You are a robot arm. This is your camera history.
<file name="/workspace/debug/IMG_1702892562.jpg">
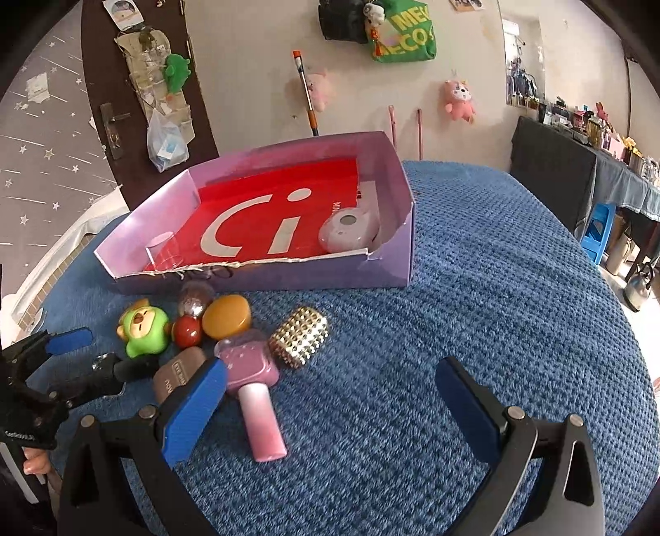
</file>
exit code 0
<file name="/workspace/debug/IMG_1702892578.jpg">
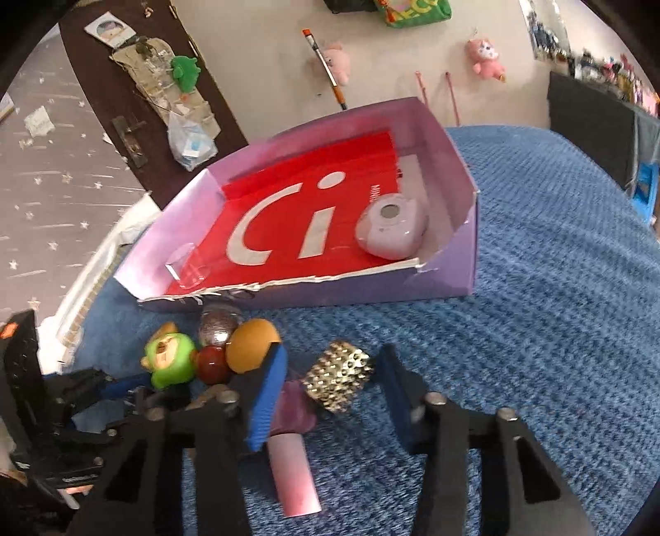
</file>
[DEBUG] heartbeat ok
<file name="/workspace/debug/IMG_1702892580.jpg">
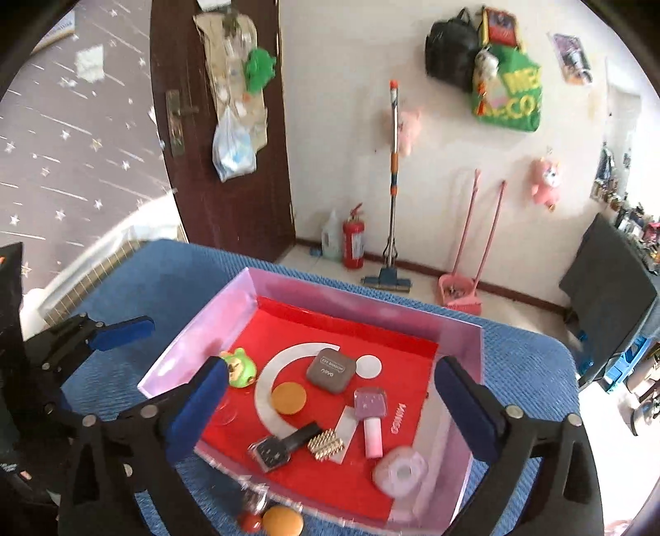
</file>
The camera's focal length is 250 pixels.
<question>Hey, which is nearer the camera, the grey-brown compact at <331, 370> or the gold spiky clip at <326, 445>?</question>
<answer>The gold spiky clip sits closer.</answer>
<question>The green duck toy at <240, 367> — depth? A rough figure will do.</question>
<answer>Depth: 26 cm.</answer>
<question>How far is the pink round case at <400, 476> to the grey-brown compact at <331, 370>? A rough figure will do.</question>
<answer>Approximately 14 cm.</answer>
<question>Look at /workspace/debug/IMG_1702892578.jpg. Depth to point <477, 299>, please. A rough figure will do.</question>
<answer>About 12 cm from the camera.</answer>
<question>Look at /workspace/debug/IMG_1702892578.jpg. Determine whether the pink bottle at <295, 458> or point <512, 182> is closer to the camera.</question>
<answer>Should be the pink bottle at <295, 458>.</answer>
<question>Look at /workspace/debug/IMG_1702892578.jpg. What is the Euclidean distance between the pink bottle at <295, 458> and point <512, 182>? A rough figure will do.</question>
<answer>Somewhere around 26 cm.</answer>
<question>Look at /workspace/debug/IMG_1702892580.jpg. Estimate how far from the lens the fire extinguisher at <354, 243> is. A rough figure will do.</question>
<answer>About 142 cm from the camera.</answer>
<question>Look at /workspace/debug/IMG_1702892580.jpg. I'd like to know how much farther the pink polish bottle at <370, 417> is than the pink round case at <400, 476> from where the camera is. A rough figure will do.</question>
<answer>Close to 5 cm.</answer>
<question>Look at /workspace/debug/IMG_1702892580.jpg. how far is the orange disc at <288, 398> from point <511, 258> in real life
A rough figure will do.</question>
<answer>~140 cm</answer>
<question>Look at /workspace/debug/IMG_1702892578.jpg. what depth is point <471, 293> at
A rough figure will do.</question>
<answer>I'd say 13 cm.</answer>
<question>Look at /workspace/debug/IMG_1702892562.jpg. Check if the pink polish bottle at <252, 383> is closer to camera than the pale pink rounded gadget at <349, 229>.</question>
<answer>yes</answer>
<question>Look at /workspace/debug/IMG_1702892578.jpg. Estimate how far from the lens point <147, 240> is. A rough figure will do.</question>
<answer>It's roughly 24 cm from the lens.</answer>
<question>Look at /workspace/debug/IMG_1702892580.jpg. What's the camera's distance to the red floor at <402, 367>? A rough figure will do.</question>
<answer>About 28 cm.</answer>
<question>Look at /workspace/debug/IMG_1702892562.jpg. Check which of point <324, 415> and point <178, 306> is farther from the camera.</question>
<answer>Point <178, 306> is farther.</answer>
